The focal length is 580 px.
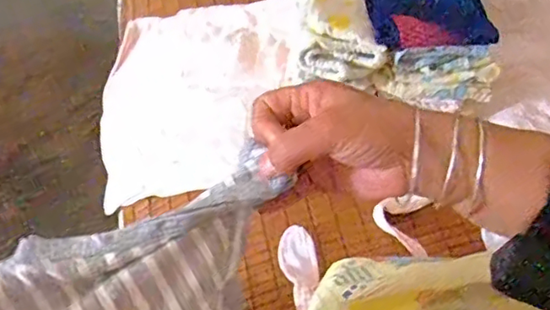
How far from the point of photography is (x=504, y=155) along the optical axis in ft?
1.20

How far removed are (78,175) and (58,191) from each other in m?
0.07

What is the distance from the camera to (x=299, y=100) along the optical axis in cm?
38.8

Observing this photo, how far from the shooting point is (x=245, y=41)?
974 mm

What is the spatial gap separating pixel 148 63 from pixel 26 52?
783mm

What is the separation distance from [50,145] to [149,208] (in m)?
0.95

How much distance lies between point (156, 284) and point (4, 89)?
4.778 feet

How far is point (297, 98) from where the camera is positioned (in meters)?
0.39

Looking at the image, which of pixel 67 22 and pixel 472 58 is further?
pixel 67 22

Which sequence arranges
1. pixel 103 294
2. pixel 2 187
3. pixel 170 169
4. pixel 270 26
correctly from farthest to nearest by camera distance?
pixel 2 187 > pixel 270 26 > pixel 170 169 > pixel 103 294

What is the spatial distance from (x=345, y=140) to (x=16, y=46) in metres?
1.51

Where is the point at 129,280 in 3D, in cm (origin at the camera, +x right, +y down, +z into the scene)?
(-8.6, 7.5, 36.6)

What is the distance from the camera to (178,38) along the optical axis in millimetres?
1036

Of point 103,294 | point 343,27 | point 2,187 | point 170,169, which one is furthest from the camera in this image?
point 2,187

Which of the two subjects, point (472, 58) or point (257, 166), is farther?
point (472, 58)

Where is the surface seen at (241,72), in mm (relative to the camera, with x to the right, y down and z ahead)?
(-50, -131, 912)

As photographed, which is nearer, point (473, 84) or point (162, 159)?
point (473, 84)

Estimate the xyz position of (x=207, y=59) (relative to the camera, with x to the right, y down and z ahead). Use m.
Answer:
(-0.109, -0.160, 0.970)

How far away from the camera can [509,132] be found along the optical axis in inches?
14.52

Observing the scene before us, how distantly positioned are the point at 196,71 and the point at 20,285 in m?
0.64

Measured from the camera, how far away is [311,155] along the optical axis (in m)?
0.36

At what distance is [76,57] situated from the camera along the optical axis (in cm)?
169.3

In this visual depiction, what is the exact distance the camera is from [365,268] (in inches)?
22.72
